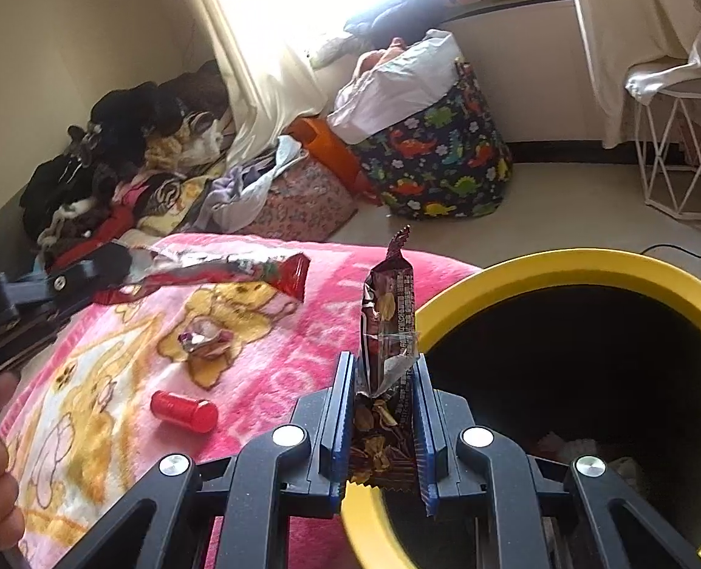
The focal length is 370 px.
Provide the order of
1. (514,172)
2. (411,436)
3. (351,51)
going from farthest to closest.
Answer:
(351,51)
(514,172)
(411,436)

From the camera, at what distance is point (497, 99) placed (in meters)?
1.20

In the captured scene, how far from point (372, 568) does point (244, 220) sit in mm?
1393

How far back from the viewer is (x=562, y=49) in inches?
35.89

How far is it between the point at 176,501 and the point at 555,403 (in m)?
0.33

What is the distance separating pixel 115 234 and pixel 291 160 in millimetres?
907

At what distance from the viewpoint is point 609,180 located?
1035mm

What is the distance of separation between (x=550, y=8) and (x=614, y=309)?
3.886ft

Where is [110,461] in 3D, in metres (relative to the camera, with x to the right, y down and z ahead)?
(-0.272, 0.198, 0.317)

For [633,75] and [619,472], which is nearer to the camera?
[619,472]

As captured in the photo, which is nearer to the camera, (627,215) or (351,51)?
(627,215)

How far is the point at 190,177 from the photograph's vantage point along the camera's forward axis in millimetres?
1691

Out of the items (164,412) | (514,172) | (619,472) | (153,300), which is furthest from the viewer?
(514,172)

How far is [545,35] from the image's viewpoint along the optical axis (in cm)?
91.2

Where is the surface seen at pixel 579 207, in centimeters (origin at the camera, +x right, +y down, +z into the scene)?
(74.0, -24.9, 102.6)

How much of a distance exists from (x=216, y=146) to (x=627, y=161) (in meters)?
1.77

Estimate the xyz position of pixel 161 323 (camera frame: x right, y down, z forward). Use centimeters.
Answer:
(-29.2, 6.2, 52.2)

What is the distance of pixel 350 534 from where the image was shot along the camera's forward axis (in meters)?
0.17

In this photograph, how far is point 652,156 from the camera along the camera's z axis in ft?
2.82

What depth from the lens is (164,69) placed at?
208.1cm

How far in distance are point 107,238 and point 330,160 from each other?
1.11m

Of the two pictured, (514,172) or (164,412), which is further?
(514,172)

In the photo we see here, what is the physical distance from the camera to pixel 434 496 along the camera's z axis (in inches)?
2.62
